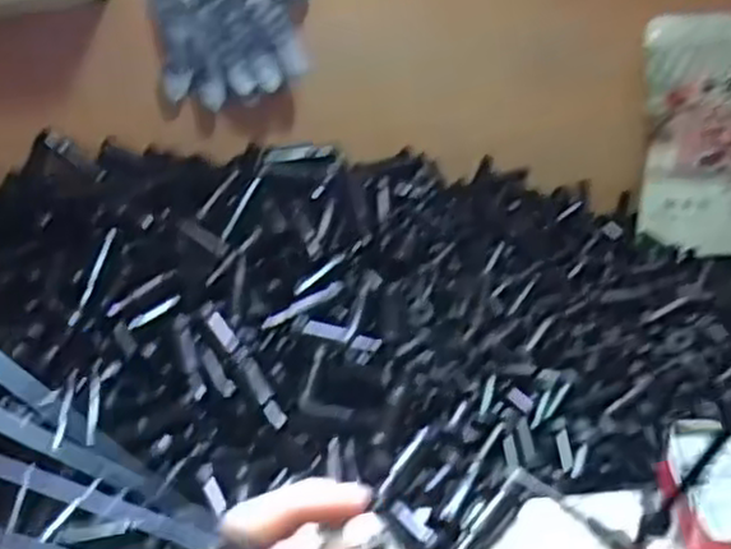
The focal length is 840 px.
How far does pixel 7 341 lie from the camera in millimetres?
631

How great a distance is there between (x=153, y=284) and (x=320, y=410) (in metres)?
0.173

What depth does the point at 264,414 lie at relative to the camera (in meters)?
0.593

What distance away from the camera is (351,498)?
0.879ft

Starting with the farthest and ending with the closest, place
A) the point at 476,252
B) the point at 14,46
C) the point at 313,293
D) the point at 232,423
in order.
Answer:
the point at 14,46 → the point at 476,252 → the point at 313,293 → the point at 232,423

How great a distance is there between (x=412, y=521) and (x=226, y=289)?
9.27 inches

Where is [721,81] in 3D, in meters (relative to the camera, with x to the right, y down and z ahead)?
(0.311, -0.169, 0.776)

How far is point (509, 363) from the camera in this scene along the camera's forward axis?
66.0cm

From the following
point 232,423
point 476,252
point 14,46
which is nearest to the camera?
point 232,423

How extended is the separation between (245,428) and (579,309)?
0.310m

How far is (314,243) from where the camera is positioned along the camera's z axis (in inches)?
27.35

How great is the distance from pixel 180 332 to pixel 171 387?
1.75 inches

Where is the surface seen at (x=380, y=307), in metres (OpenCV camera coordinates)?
(0.011, 0.025, 0.655)

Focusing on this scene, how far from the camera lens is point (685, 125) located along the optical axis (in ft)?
2.593

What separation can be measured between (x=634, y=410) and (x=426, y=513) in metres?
0.174

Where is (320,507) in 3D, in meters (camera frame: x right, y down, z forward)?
(-0.014, 0.074, 0.263)

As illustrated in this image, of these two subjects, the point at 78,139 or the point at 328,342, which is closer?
the point at 328,342

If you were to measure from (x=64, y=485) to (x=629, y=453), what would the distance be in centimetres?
39.6

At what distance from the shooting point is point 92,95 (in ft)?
2.499

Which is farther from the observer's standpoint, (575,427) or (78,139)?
(78,139)

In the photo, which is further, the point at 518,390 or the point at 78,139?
the point at 78,139

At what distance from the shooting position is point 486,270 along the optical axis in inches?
29.32

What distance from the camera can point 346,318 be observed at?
25.66 inches
